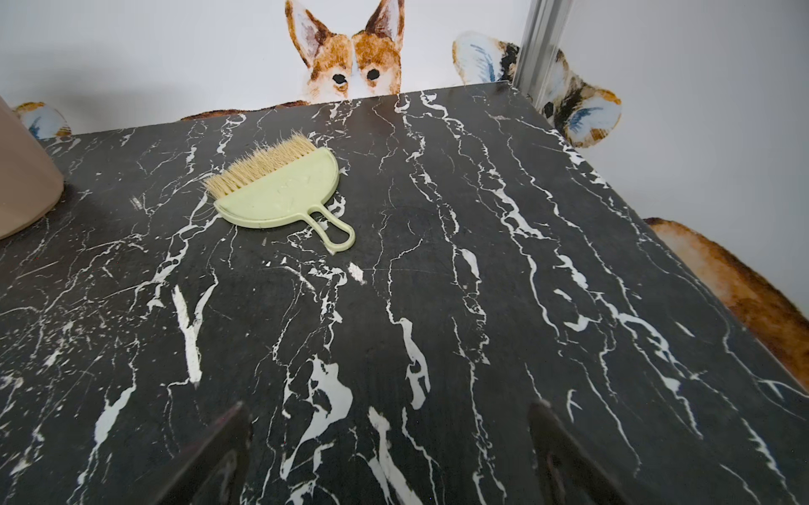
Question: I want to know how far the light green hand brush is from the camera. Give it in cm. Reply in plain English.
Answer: Roughly 26.6 cm.

